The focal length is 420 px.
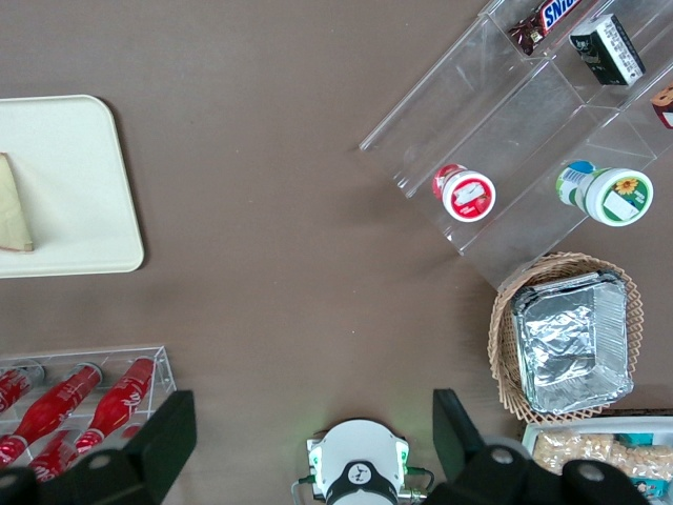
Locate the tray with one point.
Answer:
(74,179)

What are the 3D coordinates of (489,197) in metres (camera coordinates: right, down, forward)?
(0.148, -0.053, 0.423)

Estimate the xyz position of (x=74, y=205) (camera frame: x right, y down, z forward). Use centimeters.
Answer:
(-39.2, -6.4, 61.4)

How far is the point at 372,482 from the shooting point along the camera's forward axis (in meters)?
0.677

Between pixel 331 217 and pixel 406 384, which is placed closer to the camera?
pixel 331 217

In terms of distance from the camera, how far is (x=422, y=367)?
2.367ft

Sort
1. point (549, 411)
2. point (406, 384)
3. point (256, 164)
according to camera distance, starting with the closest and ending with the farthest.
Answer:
point (256, 164) < point (549, 411) < point (406, 384)

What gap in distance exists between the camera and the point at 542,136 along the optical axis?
58.9cm

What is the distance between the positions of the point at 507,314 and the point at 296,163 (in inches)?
15.28

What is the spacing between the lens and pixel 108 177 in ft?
1.961

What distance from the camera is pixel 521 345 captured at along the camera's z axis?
0.606m

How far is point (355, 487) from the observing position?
66.8 centimetres

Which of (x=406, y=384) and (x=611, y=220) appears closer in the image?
(x=611, y=220)

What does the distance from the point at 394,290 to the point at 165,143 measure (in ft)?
1.321

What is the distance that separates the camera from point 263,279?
2.160ft

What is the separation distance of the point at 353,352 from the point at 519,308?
0.275m

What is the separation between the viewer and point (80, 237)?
2.067 ft

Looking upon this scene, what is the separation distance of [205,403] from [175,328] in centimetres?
15.6
